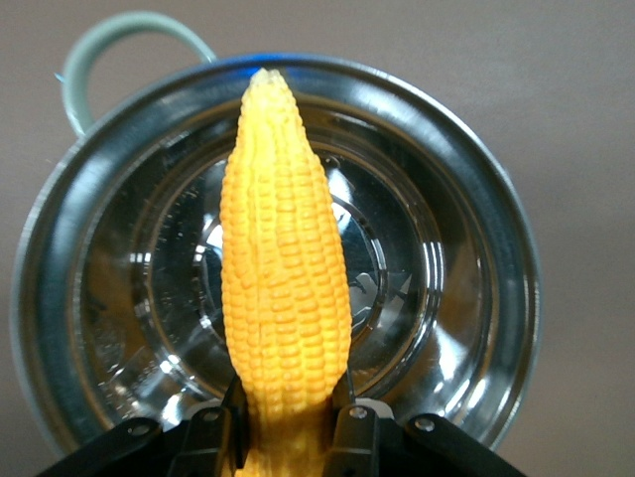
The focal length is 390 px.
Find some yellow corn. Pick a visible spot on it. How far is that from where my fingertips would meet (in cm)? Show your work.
Where the fingertips would meet: pixel (294, 380), depth ≈ 16.4 cm
Yellow corn: pixel (285, 287), depth ≈ 12.5 cm
Ahead = object depth - fingertip depth = 12.5 - 16.4 = -3.9 cm
Right of the fingertips ≈ 0.0 cm
Down from the fingertips ≈ -4.4 cm
Distance = sqrt(ahead^2 + right^2 + down^2) = sqrt((-3.9)^2 + 0.0^2 + (-4.4)^2) = 5.9 cm
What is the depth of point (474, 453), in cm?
9.6
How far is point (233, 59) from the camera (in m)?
0.149
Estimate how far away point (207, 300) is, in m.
0.232
